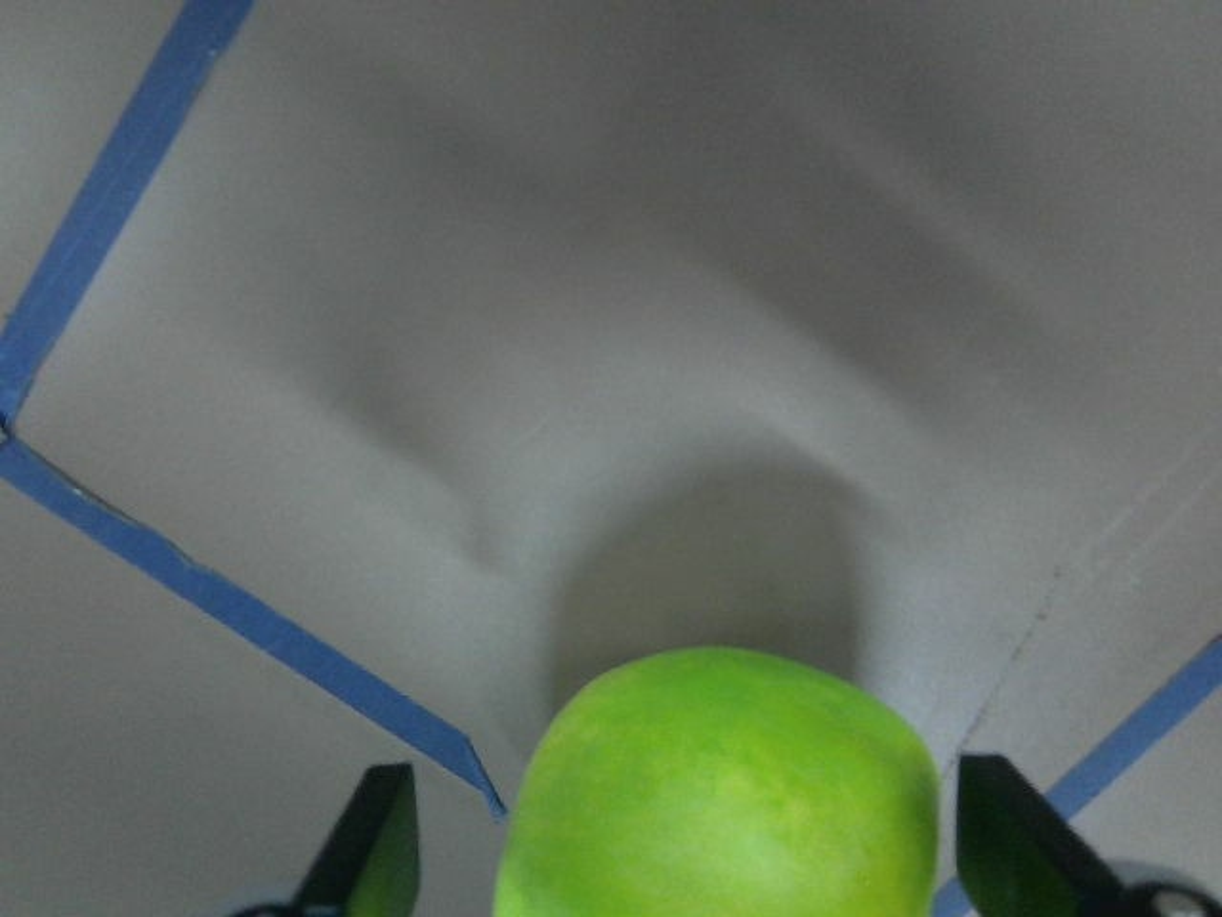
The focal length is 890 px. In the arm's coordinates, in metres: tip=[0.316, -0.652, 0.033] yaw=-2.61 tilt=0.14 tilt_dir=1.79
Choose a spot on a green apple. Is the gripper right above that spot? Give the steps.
Green apple: pixel (711, 782)
Spot straight below the gripper: (680, 778)
Error right in the picture ≈ 0.005 m
Error up in the picture ≈ 0.004 m
Picture right, in the arm's axes = (cos(yaw), sin(yaw)) = (cos(-2.61), sin(-2.61)) = (-0.862, -0.507)
Picture up, in the arm's axes = (-sin(yaw), cos(yaw)) = (0.507, -0.862)
Move = error right × picture right + error up × picture up = 0.005 × (-0.862, -0.507) + 0.004 × (0.507, -0.862) = (-0.002, -0.006) m
New position = tip + move = (0.316, -0.652) + (-0.002, -0.006) = (0.314, -0.658) m
Length of the move = √((-0.002)² + (-0.006)²) = 0.006 m
Lined up (within 0.02 m)? 0.006 < 0.02, so yes
